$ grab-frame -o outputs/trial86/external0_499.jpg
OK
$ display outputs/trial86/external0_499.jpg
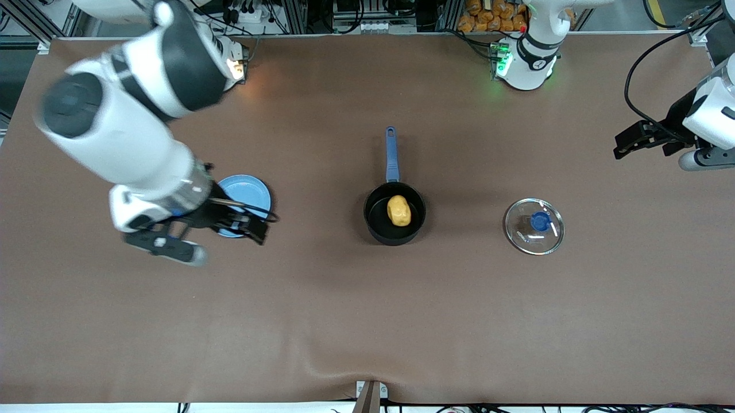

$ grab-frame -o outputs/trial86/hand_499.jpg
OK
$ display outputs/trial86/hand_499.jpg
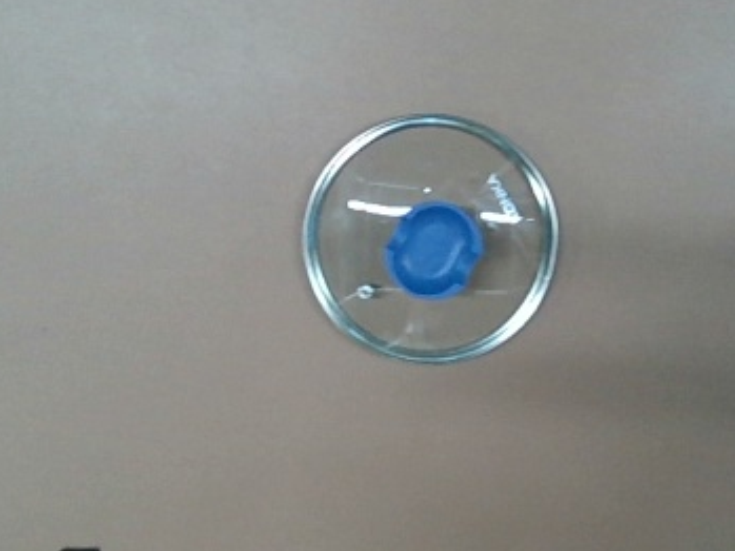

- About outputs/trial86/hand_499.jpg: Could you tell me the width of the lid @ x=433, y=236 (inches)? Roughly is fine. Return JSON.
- {"result_in": 7}
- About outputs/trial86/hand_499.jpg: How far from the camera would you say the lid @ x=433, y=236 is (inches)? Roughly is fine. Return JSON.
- {"result_in": 20}
